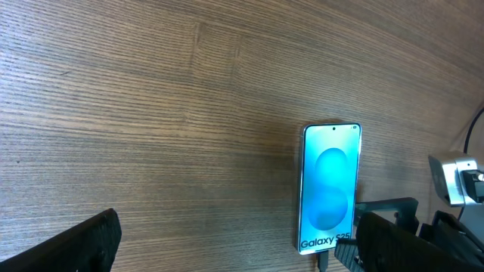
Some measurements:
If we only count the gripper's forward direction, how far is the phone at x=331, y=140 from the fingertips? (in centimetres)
16.1 cm
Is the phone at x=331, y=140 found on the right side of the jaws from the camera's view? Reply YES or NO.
YES
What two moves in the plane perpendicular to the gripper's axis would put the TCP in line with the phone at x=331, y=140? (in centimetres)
right: 9.5 cm and down: 4.5 cm
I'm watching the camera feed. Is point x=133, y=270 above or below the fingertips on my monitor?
below
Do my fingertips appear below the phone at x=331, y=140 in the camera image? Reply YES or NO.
YES
